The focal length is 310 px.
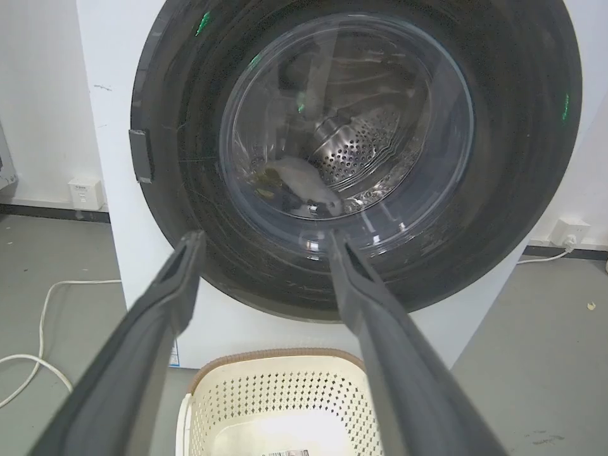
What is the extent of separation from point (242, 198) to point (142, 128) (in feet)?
0.51

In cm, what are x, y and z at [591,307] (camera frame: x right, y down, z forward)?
(85.8, 23.8, 98.7)

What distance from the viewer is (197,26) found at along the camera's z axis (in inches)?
11.33

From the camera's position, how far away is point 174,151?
349 millimetres

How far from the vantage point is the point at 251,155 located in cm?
40.8

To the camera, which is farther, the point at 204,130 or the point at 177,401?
the point at 177,401

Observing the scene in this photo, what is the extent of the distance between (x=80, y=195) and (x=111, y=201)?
29.72 inches

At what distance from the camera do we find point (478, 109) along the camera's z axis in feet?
1.19

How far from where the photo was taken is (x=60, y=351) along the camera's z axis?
1.989 ft

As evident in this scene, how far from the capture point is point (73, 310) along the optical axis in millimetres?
705

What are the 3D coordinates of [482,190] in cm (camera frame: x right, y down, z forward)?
(21.3, -4.5, 39.4)

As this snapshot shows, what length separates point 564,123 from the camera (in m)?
0.34

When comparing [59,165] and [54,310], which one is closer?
[54,310]

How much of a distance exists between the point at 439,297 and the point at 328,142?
262 millimetres

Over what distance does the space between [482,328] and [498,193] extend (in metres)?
0.61

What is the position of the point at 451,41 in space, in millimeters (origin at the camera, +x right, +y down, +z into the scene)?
(152, -194, 328)

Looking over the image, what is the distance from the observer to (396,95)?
0.39 meters

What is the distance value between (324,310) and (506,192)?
0.28 metres

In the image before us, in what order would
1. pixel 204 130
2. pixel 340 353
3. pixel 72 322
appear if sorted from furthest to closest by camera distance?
pixel 72 322 → pixel 340 353 → pixel 204 130

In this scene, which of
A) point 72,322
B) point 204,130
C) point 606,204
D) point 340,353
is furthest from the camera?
point 606,204

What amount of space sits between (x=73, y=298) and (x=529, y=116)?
96.6cm

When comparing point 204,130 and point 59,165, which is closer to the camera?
point 204,130

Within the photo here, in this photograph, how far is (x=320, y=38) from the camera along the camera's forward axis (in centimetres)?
33.3
